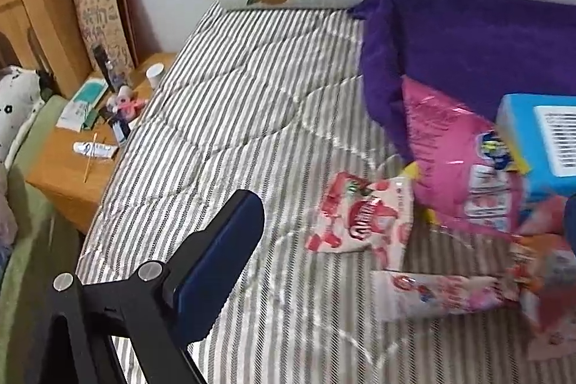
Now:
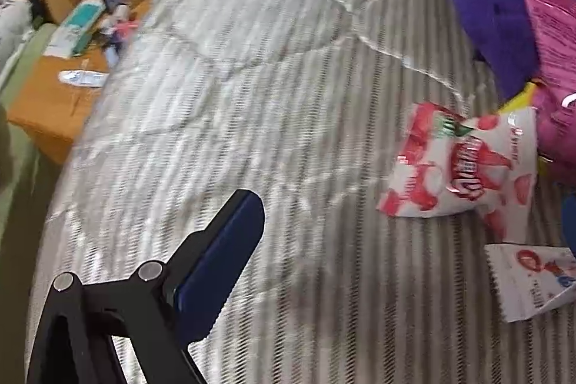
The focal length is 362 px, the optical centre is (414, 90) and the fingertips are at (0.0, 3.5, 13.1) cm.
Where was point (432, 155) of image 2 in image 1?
[340, 210]
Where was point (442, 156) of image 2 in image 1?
[345, 210]
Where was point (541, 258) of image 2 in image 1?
[415, 281]
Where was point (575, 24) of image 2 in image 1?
[441, 108]
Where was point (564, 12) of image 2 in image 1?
[430, 99]
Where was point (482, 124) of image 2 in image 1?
[379, 187]
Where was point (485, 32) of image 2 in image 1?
[382, 117]
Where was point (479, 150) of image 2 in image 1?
[377, 205]
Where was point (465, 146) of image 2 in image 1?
[367, 203]
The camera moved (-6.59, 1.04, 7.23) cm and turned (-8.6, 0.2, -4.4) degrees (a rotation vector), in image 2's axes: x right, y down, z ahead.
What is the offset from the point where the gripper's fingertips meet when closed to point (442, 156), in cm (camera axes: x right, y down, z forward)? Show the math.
Match in image 1: (345, 210)
Lens distortion: small
With the camera's turn undone = (345, 210) rotated by (8.6, -0.2, 4.4) degrees = (340, 147)
Shift in x = 340 - 442 = -102 px
Pixels from centre = 340 - 414 = -74 px
Depth = (focal length * move right - pixels from centre * move ahead) / shift = (362 * (-6.59) - (-74) * 7.23) / (-102) = (-2385.58 - (-535.02)) / (-102) = -1850.56 / (-102) = 18.1 cm
Right of the camera = (x - centre x) * depth / focal length = (442 - 414) * 18.1 / 362 = 1.4 cm
Down from the camera = (y - centre y) * depth / focal length = (156 - 90) * 18.1 / 362 = 3.3 cm
Offset = (right, down, depth) - fingertips = (1.4, 3.3, 18.1) - (0.0, 3.5, 13.1) = (1.4, -0.2, 5.0) cm
Between the fingers? no
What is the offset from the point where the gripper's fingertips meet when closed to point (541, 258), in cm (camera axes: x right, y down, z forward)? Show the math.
Match in image 1: (415, 281)
Lens distortion: too large to triangulate
Estimated depth ~ 14.3 cm
Right of the camera ~ 5.7 cm
Down from the camera ~ 7.6 cm
Offset = (right, down, depth) - fingertips = (5.7, 7.6, 14.3) - (0.0, 3.5, 13.1) = (5.7, 4.1, 1.2) cm
Between the fingers? no
